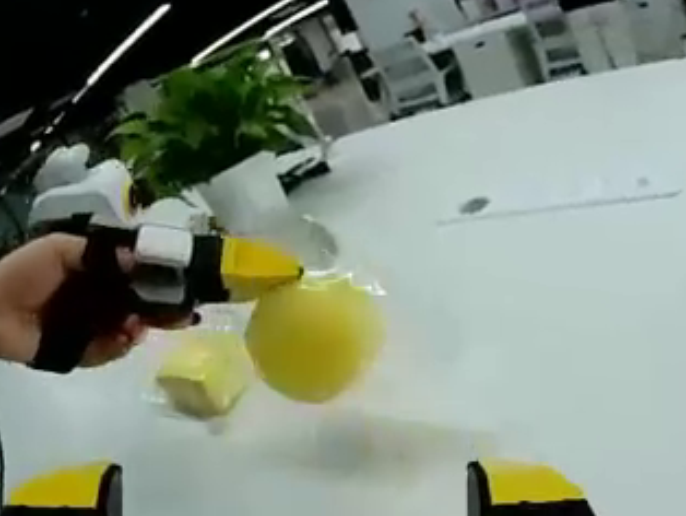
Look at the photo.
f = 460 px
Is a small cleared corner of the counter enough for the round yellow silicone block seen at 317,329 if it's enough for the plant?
yes

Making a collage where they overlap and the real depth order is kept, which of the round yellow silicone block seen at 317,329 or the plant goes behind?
the plant

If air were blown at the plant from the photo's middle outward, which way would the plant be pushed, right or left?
left

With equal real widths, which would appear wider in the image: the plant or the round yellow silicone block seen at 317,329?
the round yellow silicone block

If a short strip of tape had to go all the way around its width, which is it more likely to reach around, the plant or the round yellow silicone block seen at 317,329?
the round yellow silicone block

